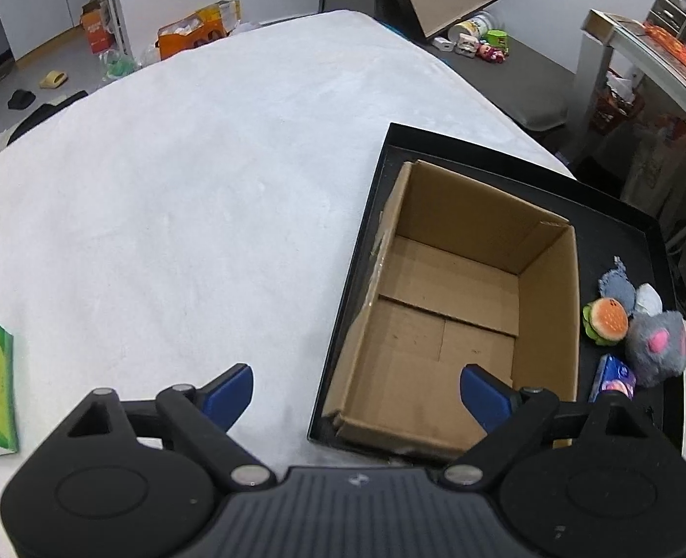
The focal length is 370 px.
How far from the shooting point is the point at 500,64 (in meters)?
0.64

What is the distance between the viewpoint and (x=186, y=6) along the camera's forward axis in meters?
1.01

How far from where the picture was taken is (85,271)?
309 millimetres

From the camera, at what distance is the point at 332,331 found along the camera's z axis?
0.28 meters

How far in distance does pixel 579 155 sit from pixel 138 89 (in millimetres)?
896

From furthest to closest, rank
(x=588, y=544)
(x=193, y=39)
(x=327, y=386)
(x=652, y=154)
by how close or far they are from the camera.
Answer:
(x=193, y=39) → (x=652, y=154) → (x=327, y=386) → (x=588, y=544)

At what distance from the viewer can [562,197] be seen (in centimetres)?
39.8

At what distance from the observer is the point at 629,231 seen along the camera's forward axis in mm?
388

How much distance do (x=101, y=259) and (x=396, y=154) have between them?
0.35m

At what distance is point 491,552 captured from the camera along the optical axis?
1.52 inches

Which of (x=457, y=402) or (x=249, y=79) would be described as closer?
(x=457, y=402)

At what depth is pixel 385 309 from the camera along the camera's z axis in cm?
30.6

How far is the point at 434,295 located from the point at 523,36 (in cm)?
88.9

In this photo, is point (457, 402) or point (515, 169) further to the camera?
point (515, 169)

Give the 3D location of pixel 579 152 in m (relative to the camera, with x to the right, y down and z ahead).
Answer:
(0.525, -0.286, 0.654)

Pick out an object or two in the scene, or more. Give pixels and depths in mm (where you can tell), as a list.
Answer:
- empty cardboard box (454, 307): 308 mm
- black tray (620, 210): 377 mm
- burger plush (606, 320): 293 mm
- white cloth-covered table (190, 191): 363 mm
- purple tissue pack (614, 383)

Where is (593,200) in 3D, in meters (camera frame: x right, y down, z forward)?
(0.325, -0.104, 0.384)

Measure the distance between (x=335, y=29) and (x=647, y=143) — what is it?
664 millimetres
